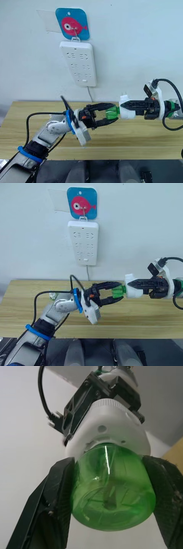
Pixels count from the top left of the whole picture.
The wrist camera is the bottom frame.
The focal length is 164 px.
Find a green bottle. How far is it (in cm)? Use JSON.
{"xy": [112, 488], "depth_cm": 7.4}
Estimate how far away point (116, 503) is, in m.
0.077
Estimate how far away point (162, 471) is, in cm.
7.4
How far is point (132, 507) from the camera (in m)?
0.079
